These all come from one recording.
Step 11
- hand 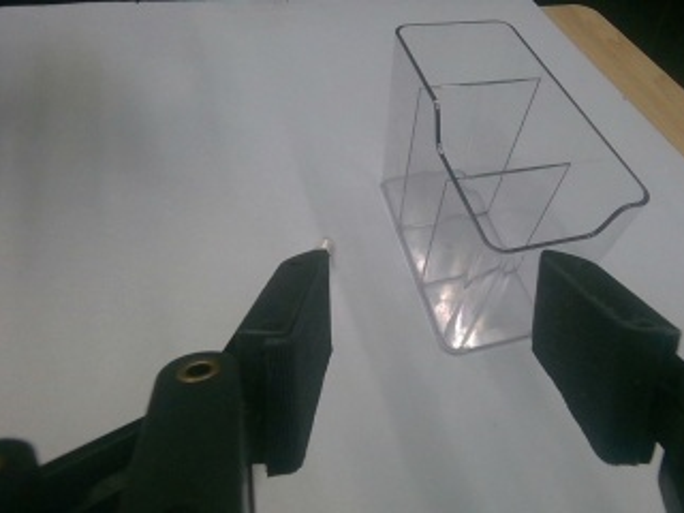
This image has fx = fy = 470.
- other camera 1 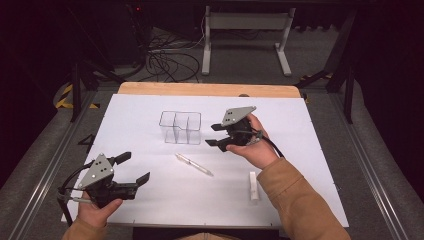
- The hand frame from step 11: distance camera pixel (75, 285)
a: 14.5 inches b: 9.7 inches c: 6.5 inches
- b
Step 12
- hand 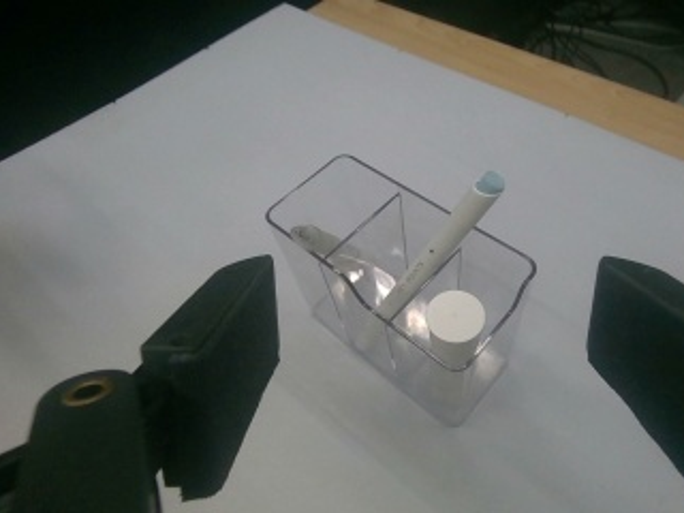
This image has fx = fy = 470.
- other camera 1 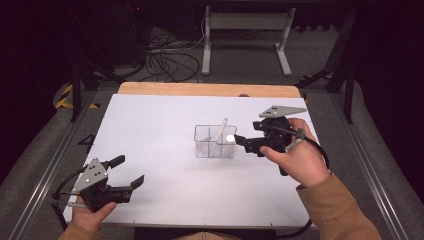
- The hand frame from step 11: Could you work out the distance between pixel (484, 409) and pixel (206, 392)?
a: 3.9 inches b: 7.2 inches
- b
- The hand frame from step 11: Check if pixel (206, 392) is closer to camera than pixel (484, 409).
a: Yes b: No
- a
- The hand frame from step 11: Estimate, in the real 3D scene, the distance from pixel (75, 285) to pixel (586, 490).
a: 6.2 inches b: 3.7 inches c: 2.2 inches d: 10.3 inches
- d
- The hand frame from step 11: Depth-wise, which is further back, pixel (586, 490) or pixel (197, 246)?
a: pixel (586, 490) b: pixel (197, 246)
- b
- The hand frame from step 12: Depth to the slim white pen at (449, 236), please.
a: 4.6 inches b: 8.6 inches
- b
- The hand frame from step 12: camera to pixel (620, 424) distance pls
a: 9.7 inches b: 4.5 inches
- a
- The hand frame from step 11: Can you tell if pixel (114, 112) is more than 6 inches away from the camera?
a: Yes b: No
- a
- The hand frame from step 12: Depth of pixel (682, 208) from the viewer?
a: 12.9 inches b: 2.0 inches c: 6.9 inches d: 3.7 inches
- a
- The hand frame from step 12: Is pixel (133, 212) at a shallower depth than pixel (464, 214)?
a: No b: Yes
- a
